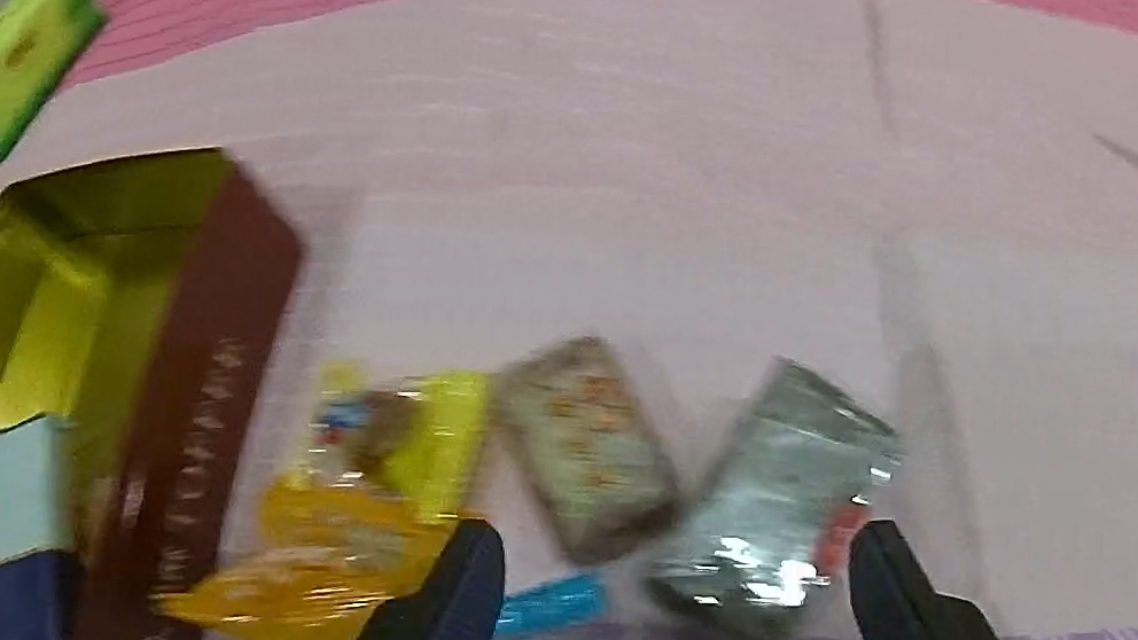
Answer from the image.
Suppose the silver packet located at (772, 490) and the brownish bar located at (589, 443) trade spots. Would the silver packet located at (772, 490) then be the one farther left in the image?

Yes.

Which side of the silver packet located at (772, 490) needs a block so the brownish bar located at (589, 443) can't slide sideways into it, right or left, from the camera's view?

Left.

